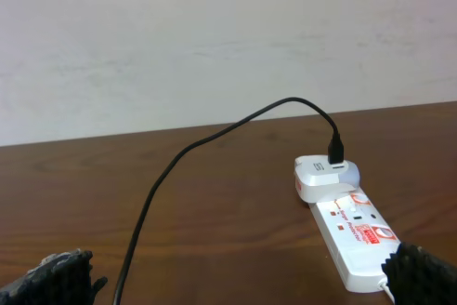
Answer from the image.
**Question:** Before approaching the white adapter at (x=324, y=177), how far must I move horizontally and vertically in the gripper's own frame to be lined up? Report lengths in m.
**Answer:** Right by 0.100 m / down by 0.078 m.

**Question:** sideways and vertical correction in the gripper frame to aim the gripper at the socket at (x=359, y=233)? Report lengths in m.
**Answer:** Right by 0.124 m / down by 0.113 m.

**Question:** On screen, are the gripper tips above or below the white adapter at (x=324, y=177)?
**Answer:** Below.

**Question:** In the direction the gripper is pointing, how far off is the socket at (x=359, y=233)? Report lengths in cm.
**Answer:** 17.2 cm.

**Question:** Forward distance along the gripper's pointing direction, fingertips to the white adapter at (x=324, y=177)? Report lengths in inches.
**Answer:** 8.9 in.

